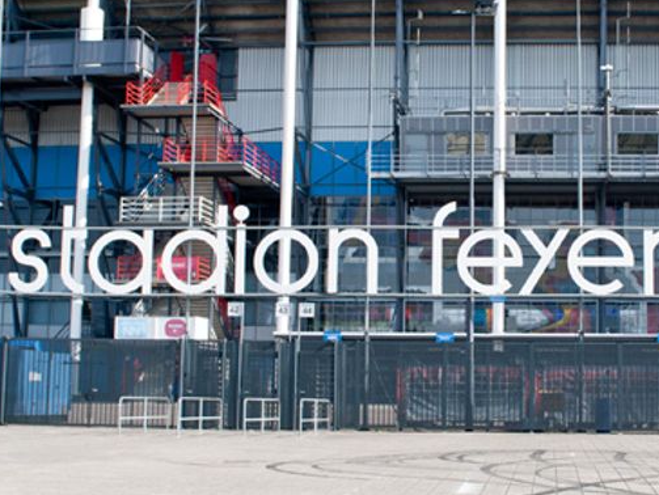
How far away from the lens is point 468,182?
44338 mm

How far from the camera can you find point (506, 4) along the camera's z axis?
4595cm

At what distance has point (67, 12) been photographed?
165 feet

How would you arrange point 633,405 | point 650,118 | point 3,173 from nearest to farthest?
point 633,405
point 650,118
point 3,173

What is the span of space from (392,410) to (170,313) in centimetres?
1742

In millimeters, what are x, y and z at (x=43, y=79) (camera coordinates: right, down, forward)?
(-11357, -6771, 46868)

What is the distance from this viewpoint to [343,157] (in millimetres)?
47856

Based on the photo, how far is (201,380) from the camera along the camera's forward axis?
30.5 m

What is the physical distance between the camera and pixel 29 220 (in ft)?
166

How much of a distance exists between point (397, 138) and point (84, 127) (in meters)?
12.4

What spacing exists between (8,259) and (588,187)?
24.8 metres

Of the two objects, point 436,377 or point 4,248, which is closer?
point 436,377

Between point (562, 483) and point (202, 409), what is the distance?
53.8 ft

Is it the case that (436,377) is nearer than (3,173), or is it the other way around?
(436,377)

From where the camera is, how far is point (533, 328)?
4303 centimetres

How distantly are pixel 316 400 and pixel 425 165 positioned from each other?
17.2 meters

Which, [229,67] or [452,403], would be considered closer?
[452,403]

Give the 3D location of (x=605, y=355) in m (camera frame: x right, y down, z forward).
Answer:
(7.03, 2.76, 28.31)

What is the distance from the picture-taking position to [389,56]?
158 ft

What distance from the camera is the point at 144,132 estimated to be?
50.8 metres

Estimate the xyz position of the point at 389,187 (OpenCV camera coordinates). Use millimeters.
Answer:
(2535, -2495, 47320)

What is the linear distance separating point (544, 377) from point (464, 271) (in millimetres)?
5581

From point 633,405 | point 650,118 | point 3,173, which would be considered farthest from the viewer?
point 3,173
